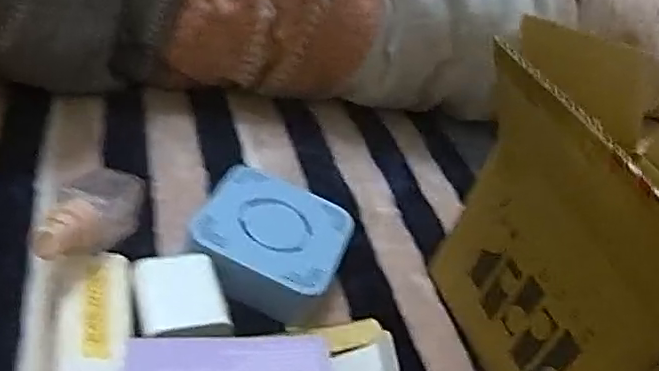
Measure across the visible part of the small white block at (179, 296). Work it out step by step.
Physical span ~ 4.4 cm
Endpoints: (133, 301), (222, 292)
Apparent span = sqrt((222 - 133)**2 + (301 - 292)**2) = 89 px
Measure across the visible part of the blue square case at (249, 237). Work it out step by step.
Physical span ~ 8.4 cm
Endpoints: (198, 212), (336, 279)
Apparent span = sqrt((336 - 198)**2 + (279 - 212)**2) = 153 px
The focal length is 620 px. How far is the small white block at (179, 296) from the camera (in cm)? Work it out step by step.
Depth = focal length * physical span / apparent span = 620 * 4.4 / 89 = 30.7 cm
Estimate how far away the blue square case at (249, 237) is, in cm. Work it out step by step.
Depth = focal length * physical span / apparent span = 620 * 8.4 / 153 = 34.0 cm
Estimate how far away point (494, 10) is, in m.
0.418
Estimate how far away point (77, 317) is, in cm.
27.8
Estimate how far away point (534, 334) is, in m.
0.296
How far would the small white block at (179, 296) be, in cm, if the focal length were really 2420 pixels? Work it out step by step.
Depth = focal length * physical span / apparent span = 2420 * 4.4 / 89 = 119.6 cm
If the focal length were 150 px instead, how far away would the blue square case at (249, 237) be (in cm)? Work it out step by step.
Depth = focal length * physical span / apparent span = 150 * 8.4 / 153 = 8.2 cm
